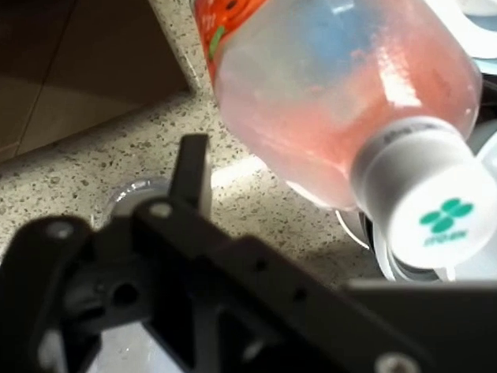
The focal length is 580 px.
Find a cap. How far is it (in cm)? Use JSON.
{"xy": [424, 185], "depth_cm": 13.3}
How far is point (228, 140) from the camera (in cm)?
46.9
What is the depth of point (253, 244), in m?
0.098
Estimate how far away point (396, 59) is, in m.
0.162
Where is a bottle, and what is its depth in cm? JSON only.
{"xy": [344, 75], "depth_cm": 16.2}
